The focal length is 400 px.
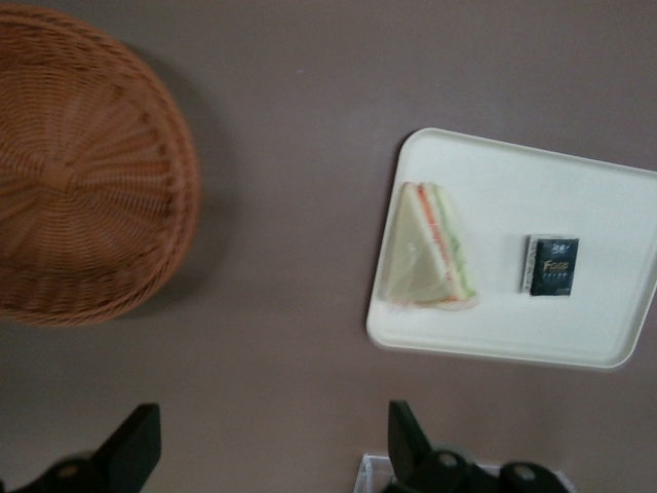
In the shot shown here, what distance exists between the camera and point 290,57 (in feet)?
1.384

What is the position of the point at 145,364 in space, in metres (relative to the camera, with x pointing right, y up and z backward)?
(-0.224, -0.136, -0.478)

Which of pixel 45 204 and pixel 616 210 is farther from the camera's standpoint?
pixel 616 210

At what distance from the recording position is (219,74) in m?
0.417

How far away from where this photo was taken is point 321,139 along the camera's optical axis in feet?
1.458

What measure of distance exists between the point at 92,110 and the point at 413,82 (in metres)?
0.338

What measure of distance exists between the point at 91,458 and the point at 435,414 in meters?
0.508

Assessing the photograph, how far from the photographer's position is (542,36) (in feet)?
1.465

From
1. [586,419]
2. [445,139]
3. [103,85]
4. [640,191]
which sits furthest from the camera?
[586,419]

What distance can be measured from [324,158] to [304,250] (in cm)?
10.8

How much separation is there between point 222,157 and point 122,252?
0.149 meters

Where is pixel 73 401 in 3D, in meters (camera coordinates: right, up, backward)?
(-0.311, -0.180, -0.478)

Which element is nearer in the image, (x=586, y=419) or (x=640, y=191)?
(x=640, y=191)

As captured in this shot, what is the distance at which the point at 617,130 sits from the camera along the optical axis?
48.1 centimetres

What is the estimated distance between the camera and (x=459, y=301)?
503mm

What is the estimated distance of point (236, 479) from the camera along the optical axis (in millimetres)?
527

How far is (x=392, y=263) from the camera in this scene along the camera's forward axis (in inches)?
18.98
